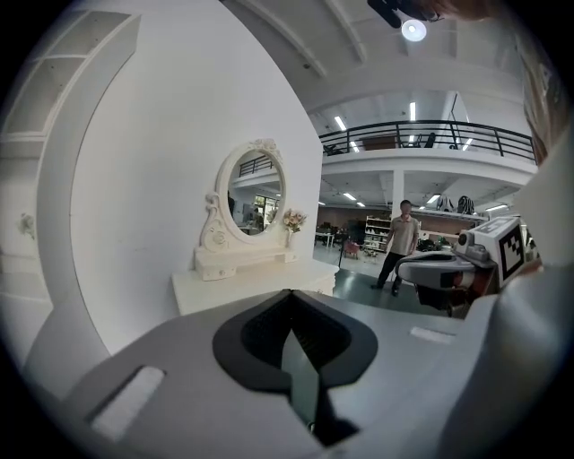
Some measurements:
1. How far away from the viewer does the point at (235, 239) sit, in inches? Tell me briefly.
Seen from the camera, the point at (235, 239) lies at a depth of 29.6 in.
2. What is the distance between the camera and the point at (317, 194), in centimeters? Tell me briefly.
The distance between the lens and the point at (317, 194) is 145.2 cm.
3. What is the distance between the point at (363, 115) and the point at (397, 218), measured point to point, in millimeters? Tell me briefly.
The point at (397, 218) lies at a distance from the point at (363, 115) of about 3677 mm.
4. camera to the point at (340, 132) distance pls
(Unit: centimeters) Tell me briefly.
The depth of the point at (340, 132) is 280.2 cm.
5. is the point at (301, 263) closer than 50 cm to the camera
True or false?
false
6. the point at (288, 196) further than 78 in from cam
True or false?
false
